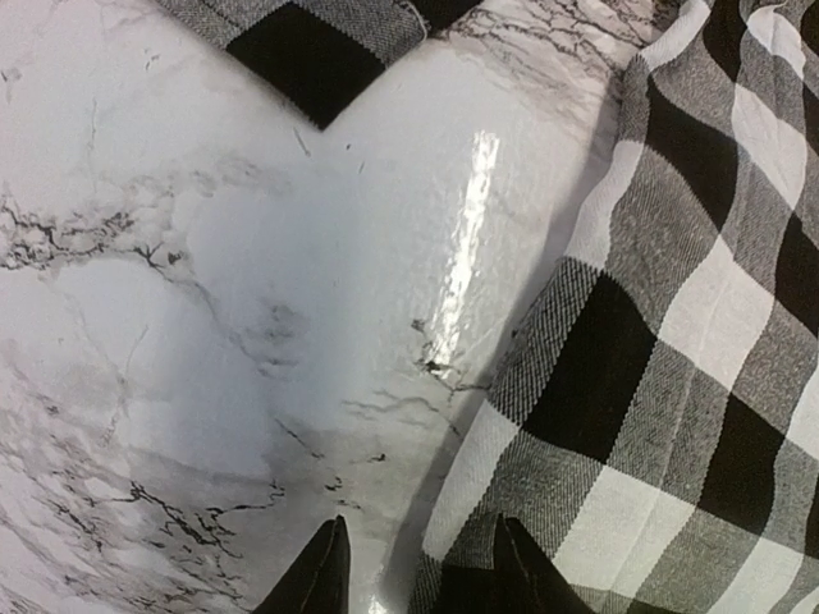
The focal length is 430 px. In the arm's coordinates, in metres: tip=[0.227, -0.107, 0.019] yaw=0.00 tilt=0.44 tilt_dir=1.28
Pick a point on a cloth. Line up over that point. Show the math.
Cloth: pixel (644, 431)
Where the gripper would land: (421, 539)
Offset right in the image ≈ 0.067 m
Offset up in the image ≈ 0.018 m
Image right, in the arm's axes = (cos(yaw), sin(yaw)) = (cos(0.00), sin(0.00)) = (1.000, 0.000)
Image up, in the arm's axes = (-sin(yaw), cos(yaw)) = (0.000, 1.000)
Move = offset right × image right + offset up × image up = 0.067 × (1.000, 0.000) + 0.018 × (0.000, 1.000) = (0.067, 0.018) m
Target = tip + move = (0.227, -0.107) + (0.067, 0.018) = (0.294, -0.089) m
Length of the move = √(0.067² + 0.018²) = 0.069 m
Lined up already (within 0.02 m)? 0.069 ≥ 0.02, so no
